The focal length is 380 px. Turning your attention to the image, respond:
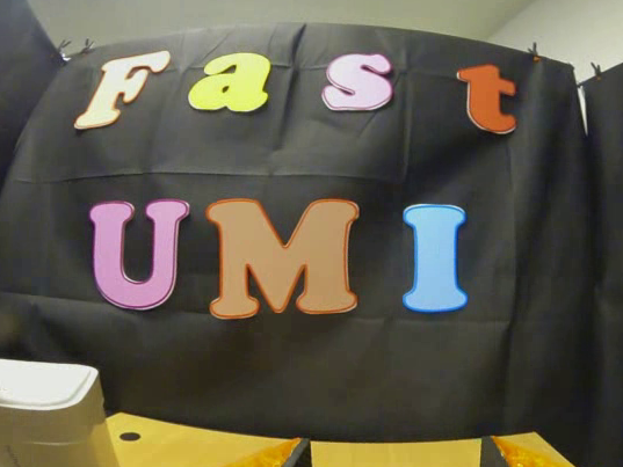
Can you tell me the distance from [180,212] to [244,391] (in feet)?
1.672

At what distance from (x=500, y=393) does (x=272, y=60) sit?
116.2 centimetres

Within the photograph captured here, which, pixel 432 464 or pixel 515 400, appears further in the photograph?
pixel 515 400

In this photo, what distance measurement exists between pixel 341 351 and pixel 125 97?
1.022 metres

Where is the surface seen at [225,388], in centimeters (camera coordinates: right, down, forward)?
(-22.2, 40.4, 83.5)

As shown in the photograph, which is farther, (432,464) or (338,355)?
(338,355)

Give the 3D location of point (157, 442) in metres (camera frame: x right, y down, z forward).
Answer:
(-0.373, 0.484, 0.677)

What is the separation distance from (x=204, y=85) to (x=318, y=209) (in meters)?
0.543

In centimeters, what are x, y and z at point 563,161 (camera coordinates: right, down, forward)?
(67.7, -26.5, 89.2)

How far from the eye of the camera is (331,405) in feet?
2.609

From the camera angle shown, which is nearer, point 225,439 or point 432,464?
point 432,464

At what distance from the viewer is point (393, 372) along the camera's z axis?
79.6cm

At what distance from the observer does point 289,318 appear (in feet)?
2.766

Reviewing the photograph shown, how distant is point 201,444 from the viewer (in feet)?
2.276

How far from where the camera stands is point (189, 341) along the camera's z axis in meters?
0.853

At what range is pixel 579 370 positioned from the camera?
75.7 centimetres

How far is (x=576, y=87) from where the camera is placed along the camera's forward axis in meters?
0.944

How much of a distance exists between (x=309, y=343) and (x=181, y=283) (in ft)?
1.147

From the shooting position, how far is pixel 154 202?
0.933 meters

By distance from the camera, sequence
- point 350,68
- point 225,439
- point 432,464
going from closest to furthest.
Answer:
point 432,464 < point 225,439 < point 350,68

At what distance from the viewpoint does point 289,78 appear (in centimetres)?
95.5

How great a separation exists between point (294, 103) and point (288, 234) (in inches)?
15.33

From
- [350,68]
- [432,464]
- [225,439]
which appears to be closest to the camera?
[432,464]
